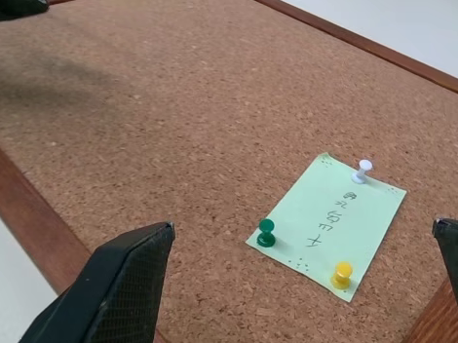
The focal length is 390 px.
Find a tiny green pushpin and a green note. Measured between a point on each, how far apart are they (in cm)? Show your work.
Tiny green pushpin: at (265, 240), depth ≈ 17.0 cm
Green note: at (332, 220), depth ≈ 18.2 cm
Difference across the image ≈ 3.3 cm
Depth difference = 18.2 - 17.0 = 1.2 cm
Distance = √(difference across the image² + depth difference²) = √(3.3² + 1.2²) = 3.5 cm
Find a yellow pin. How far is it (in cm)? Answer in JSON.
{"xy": [341, 279], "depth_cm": 15.3}
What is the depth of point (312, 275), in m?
0.160
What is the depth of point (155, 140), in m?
0.210
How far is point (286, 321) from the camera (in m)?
0.146
